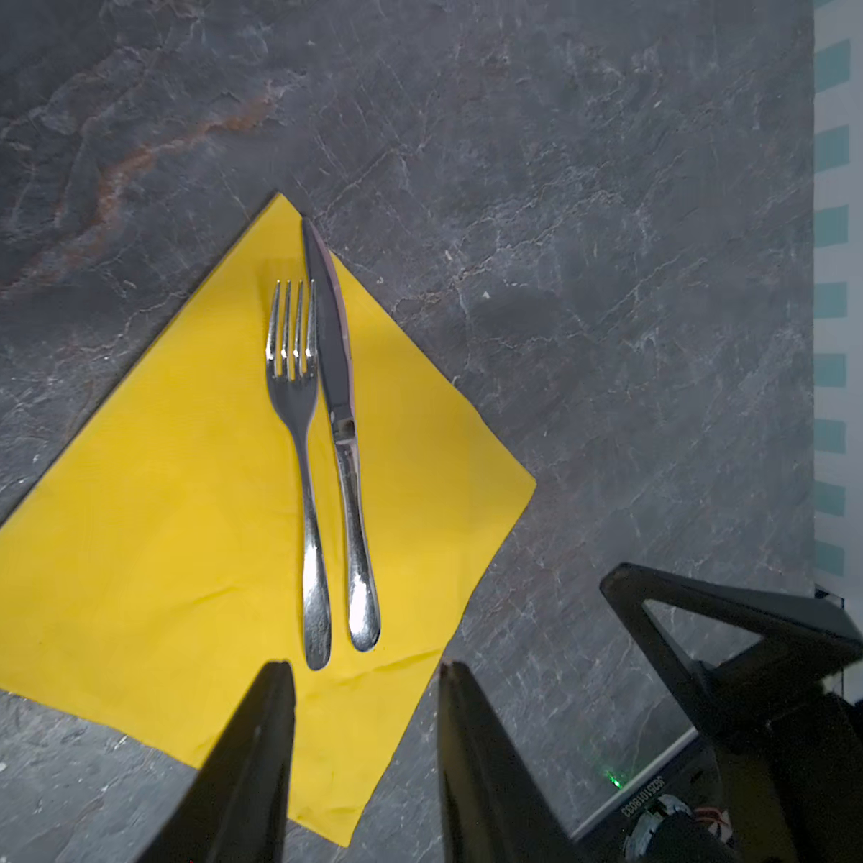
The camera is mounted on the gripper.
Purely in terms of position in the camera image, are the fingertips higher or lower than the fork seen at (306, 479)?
Lower
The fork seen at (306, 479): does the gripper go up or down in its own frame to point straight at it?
Down
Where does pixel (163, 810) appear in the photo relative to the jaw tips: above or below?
Below
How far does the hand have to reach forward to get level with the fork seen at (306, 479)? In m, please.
0.12 metres
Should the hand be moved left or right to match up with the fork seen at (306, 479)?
Left
